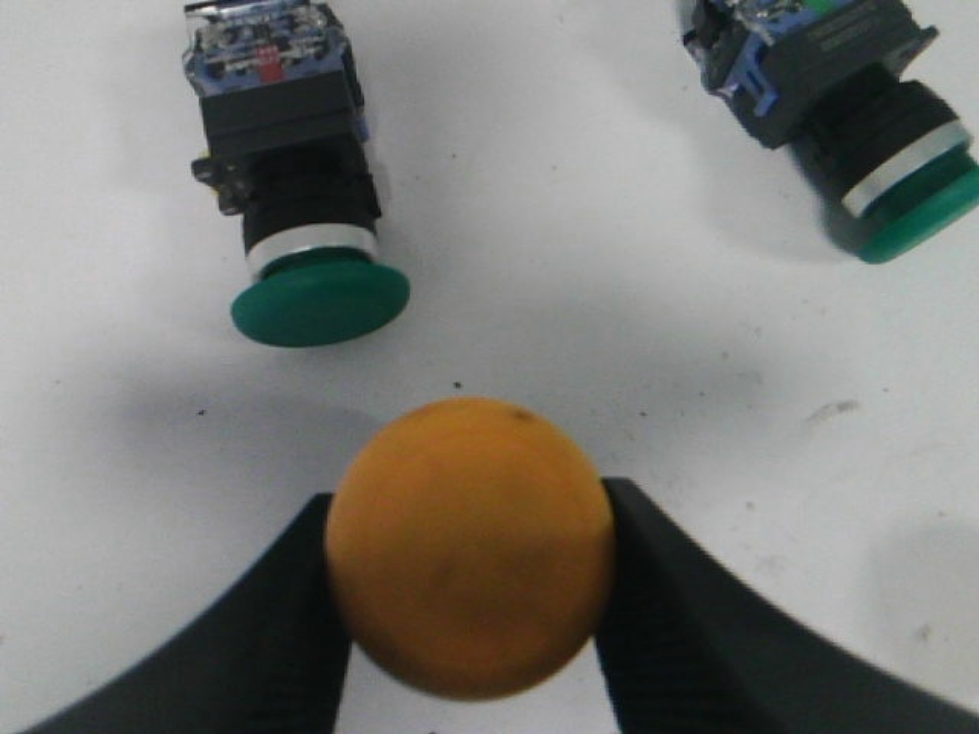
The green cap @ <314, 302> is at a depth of 16.0 centimetres.
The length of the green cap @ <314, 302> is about 3.7 centimetres.
